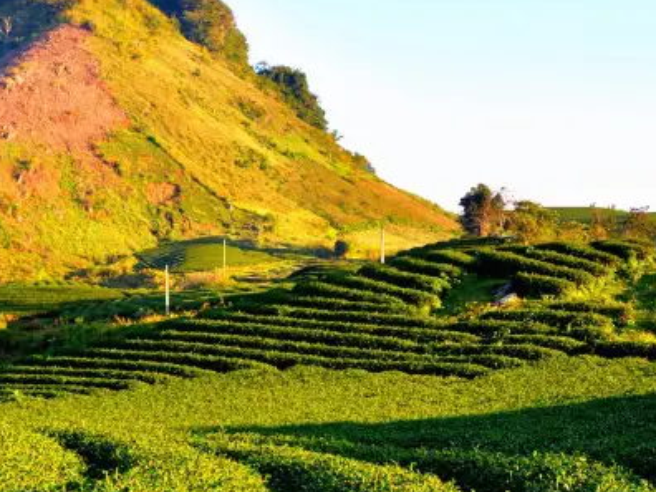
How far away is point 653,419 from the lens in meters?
31.4

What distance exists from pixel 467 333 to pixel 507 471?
123 ft

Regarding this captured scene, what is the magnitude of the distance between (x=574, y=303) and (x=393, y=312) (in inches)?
515

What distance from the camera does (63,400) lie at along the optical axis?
2056 inches

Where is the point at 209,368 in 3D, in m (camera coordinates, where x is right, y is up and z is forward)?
(-7.63, -8.06, 57.94)

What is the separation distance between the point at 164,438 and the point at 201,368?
24966 millimetres

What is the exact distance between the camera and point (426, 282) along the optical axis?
2748 inches

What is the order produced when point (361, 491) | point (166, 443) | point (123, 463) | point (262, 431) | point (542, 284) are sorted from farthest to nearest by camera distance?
point (542, 284)
point (262, 431)
point (166, 443)
point (123, 463)
point (361, 491)

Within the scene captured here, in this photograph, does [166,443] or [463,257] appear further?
[463,257]

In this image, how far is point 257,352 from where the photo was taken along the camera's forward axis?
58.9m

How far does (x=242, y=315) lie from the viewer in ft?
216

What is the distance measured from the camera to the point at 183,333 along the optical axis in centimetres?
6394

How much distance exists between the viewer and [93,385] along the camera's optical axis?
5598cm

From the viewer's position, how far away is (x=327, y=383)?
5192 cm

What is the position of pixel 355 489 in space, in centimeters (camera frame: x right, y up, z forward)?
(60, -527, 1878)

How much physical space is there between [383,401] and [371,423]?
271 inches

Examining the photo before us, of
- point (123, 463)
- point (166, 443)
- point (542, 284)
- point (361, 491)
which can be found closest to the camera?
point (361, 491)

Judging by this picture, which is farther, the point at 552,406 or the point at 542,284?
the point at 542,284

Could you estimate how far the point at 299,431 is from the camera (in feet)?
123

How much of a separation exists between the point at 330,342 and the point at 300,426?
2081 cm

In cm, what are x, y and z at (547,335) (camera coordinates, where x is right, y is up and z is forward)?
(1453, -594, 5724)

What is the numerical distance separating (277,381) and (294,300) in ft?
50.2
